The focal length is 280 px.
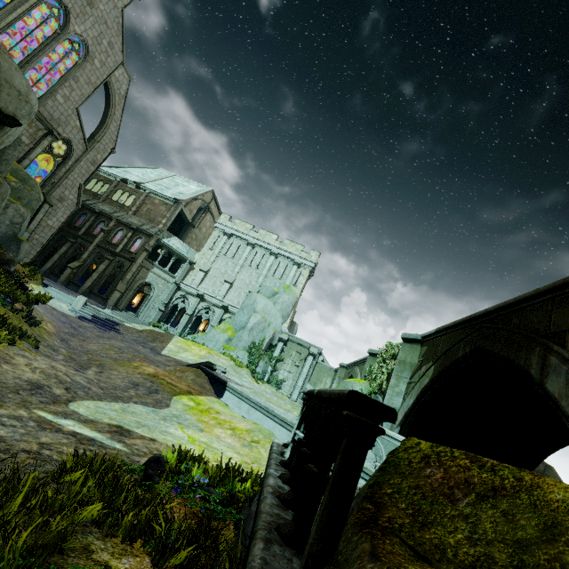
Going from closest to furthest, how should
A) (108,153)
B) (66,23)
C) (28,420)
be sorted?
(28,420)
(66,23)
(108,153)

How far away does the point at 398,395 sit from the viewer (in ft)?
36.3

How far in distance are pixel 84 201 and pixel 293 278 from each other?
1043 inches

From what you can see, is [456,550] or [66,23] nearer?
[456,550]

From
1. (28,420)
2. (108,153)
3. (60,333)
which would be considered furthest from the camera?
(108,153)

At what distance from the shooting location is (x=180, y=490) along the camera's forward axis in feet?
12.2

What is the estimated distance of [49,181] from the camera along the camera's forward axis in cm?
2425

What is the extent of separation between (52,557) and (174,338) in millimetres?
23900

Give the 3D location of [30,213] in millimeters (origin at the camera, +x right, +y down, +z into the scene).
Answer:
(-18443, -5136, 20672)

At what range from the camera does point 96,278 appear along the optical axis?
29.5 m

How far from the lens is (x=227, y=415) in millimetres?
10164

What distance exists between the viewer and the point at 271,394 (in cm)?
2330

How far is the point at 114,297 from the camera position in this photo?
94.4 feet

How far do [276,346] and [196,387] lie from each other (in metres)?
18.1

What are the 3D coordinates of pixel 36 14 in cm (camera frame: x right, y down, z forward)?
(-2078, -2264, 2388)

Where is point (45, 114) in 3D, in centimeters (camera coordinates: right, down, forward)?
(-1854, -1322, 2209)

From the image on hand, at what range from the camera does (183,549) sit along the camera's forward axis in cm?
236

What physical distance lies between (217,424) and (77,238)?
105 ft

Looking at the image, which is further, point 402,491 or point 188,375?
point 188,375

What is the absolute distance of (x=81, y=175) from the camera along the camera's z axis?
26641 mm

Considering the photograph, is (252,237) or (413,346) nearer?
(413,346)

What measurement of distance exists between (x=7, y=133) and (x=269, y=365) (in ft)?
84.0

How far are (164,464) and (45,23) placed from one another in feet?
123
